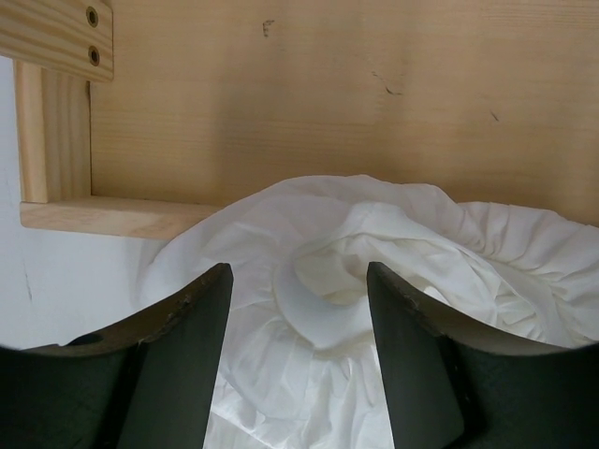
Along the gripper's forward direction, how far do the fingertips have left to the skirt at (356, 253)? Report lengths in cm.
Looks like 2.6 centimeters.
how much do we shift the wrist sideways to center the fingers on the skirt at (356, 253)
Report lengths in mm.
Around 30 millimeters right.
